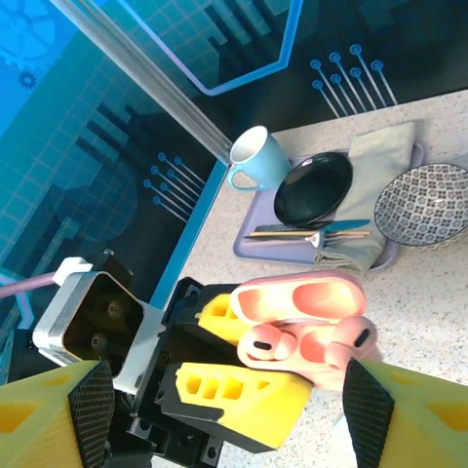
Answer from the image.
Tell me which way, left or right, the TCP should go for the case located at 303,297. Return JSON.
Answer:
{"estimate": "right"}
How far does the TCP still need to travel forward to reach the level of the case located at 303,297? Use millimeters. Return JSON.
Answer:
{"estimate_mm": 60}
